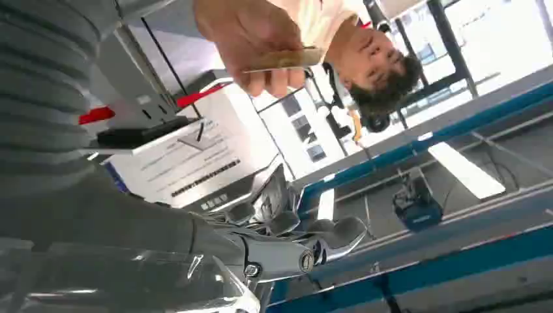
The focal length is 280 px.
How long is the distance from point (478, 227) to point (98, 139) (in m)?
2.419

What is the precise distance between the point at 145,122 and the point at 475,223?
2.235 meters

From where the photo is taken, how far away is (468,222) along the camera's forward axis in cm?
202.7

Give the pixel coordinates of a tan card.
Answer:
(287, 60)

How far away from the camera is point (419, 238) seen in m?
2.144

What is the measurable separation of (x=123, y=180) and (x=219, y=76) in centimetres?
298.8

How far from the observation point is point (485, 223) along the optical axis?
200.0 centimetres

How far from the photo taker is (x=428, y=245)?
215.2 cm

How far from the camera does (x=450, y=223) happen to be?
2058 millimetres

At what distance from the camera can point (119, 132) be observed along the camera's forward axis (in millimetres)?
1137

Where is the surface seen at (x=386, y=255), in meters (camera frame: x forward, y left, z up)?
(2.267, -0.881, -0.782)

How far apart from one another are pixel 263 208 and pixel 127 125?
2.105 metres

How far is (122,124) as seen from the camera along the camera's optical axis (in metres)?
1.125

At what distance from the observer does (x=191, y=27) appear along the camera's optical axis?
295.6cm

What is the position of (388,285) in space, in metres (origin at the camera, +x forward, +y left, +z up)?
(2.039, -0.813, -0.928)

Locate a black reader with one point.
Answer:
(140, 134)
